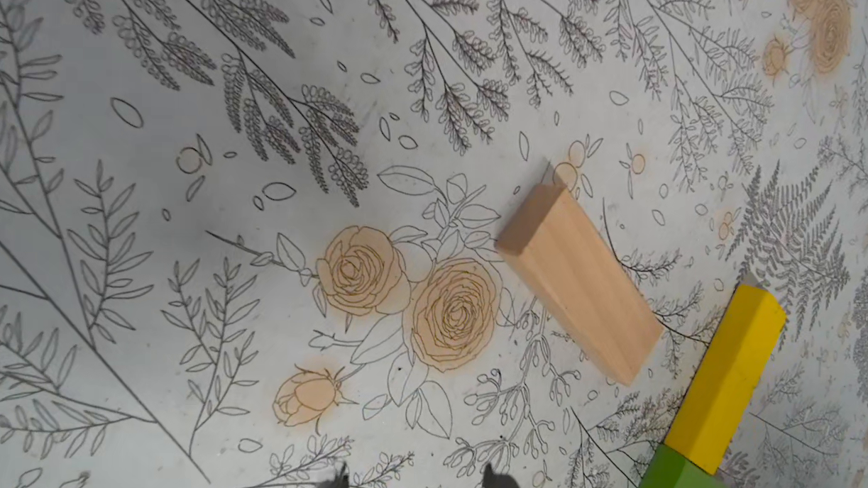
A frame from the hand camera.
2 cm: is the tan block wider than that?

yep

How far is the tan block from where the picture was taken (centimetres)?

about 17.7 cm

